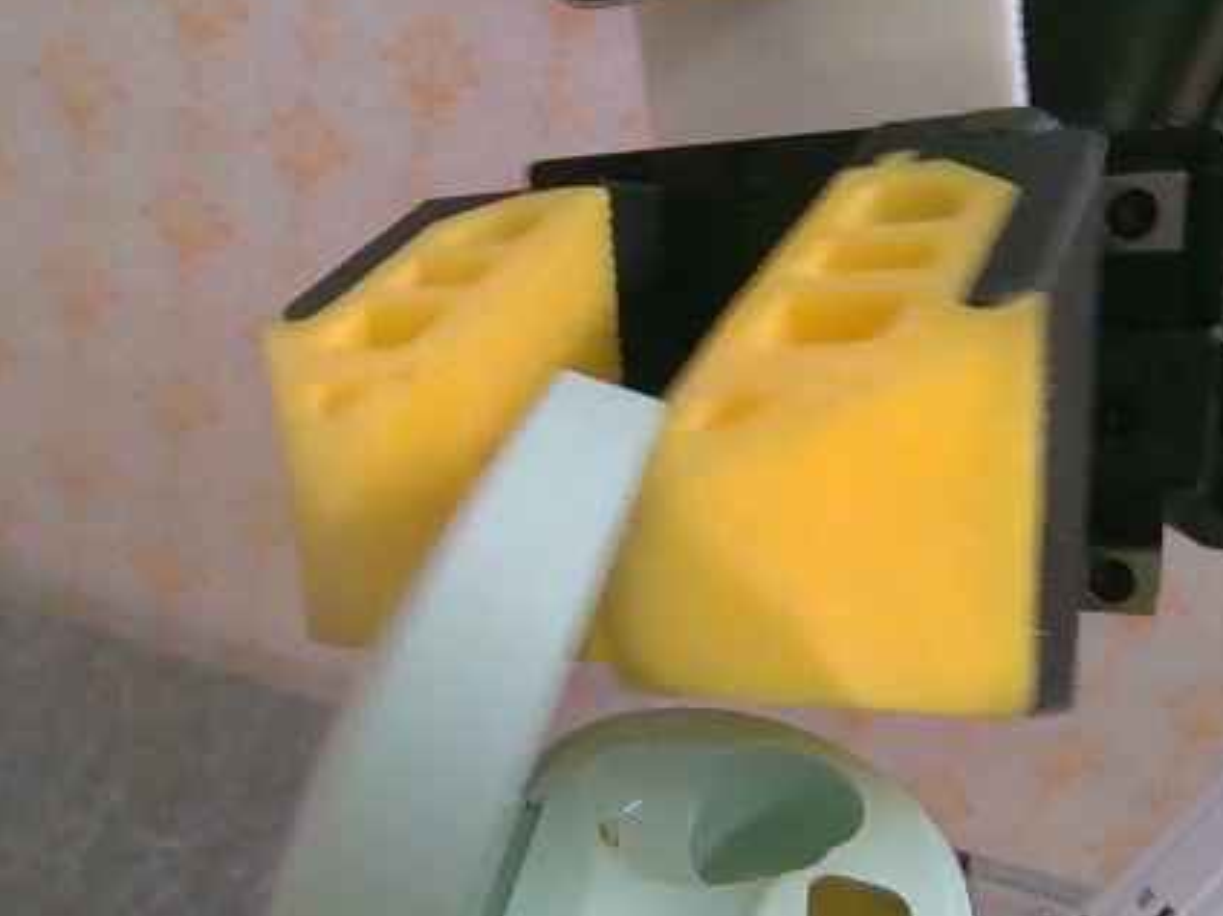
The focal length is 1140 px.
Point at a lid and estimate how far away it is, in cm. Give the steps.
Location: (435, 744)
Edges: (346, 708), (525, 782)
Size in the image = sqrt((525 - 346)^2 + (782 - 708)^2) = 194 px
Real size ≈ 1.0 cm
Depth = focal length * real size / size in the image = 1140 * 1.0 / 194 = 5.9 cm
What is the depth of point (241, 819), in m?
0.66
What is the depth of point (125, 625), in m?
0.84
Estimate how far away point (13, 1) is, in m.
0.66
